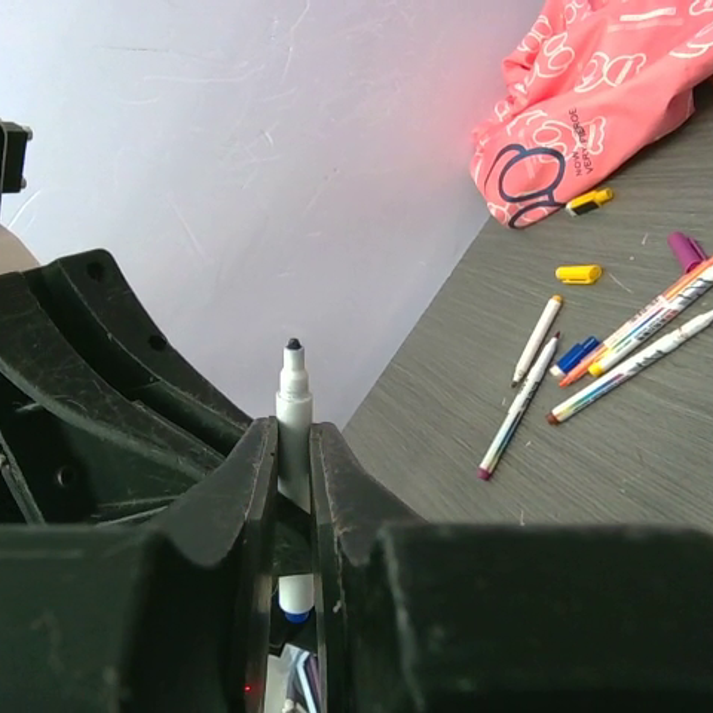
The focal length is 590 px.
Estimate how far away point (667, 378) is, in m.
0.370
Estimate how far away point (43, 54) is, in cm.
58.8
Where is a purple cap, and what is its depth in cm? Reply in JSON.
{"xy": [688, 251], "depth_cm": 39.7}
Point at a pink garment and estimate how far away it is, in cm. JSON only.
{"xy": [602, 77], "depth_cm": 51.2}
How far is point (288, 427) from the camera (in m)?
0.142
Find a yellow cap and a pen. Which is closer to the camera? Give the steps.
Yellow cap: pixel (569, 274), depth ≈ 48.8 cm
Pen: pixel (664, 345), depth ≈ 37.6 cm
Comparison: 37.6 < 48.8
Closer to the camera: pen
